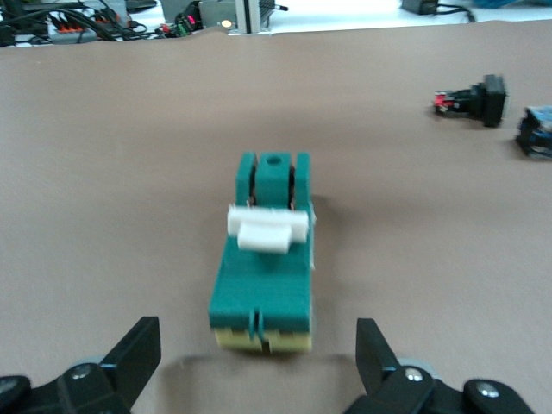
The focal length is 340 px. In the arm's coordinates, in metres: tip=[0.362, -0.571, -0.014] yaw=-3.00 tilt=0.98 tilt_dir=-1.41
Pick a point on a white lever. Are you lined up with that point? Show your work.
White lever: at (266, 228)
Where the gripper would land if lowered vertically: (257, 337)
Error right in the picture ≈ 0.007 m
Error up in the picture ≈ 0.028 m
Picture right, in the arm's axes = (cos(yaw), sin(yaw)) = (cos(-3.00), sin(-3.00)) = (-0.990, -0.141)
Picture up, in the arm's axes = (-sin(yaw), cos(yaw)) = (0.141, -0.990)
Move = error right × picture right + error up × picture up = 0.007 × (-0.990, -0.141) + 0.028 × (0.141, -0.990) = (-0.003, -0.029) m
Goal = tip + move = (0.362, -0.571) + (-0.003, -0.029) = (0.359, -0.600) m
Distance to move = √((-0.003)² + (-0.029)²) = 0.029 m
Lined up (within 0.02 m)? 0.029 ≥ 0.02, so no
